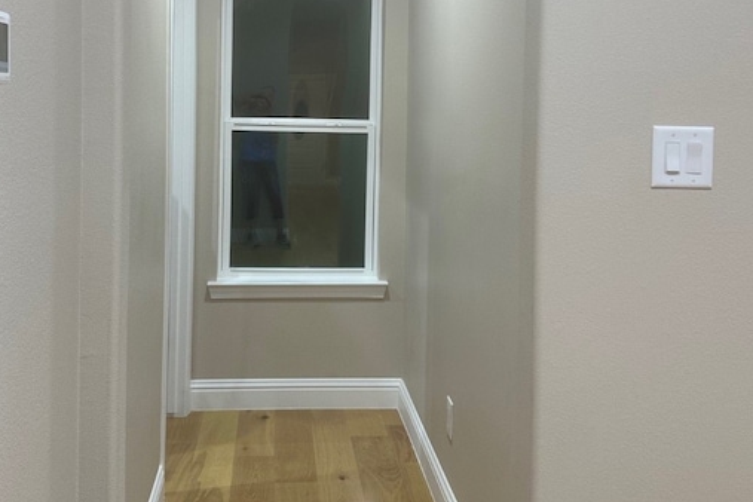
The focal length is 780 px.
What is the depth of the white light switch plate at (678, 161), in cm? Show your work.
Edges: (682, 125), (682, 189)
Physical size ≈ 12.7 cm
Size in the image = 189 - 125 = 64 px
Depth = focal length * physical size / size in the image = 780 * 12.7 / 64 = 154.8 cm
